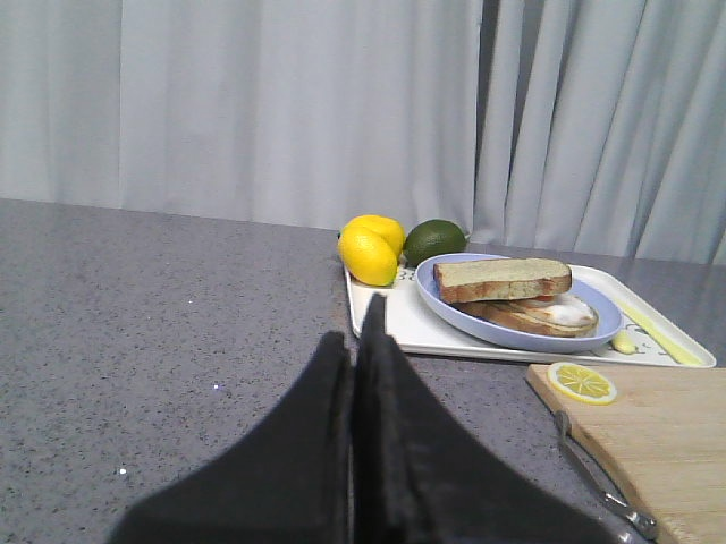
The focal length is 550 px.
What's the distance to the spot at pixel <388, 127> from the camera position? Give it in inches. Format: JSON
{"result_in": 31.6}
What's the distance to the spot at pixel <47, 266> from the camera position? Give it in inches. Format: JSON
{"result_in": 23.4}
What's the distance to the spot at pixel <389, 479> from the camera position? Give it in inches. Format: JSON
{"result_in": 2.8}
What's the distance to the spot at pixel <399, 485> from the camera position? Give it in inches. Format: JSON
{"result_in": 2.6}
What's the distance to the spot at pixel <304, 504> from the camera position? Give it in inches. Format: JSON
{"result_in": 2.2}
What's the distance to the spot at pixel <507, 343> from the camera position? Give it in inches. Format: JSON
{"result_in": 21.0}
